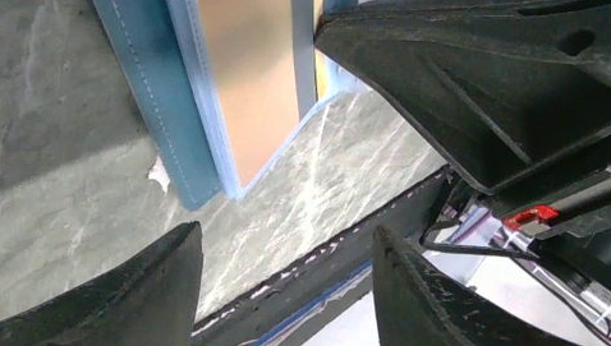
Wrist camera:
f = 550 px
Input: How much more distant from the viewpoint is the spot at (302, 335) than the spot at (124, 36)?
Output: 0.263 m.
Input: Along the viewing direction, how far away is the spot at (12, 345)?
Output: 0.070 m.
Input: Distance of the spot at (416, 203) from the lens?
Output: 0.421 m.
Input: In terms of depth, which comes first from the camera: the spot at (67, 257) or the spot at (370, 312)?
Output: The spot at (67, 257).
